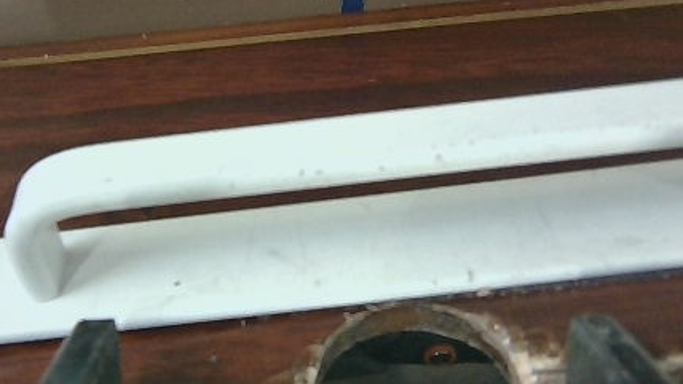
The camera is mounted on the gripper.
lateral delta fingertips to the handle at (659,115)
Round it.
7 cm right
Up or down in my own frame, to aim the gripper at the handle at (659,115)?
up
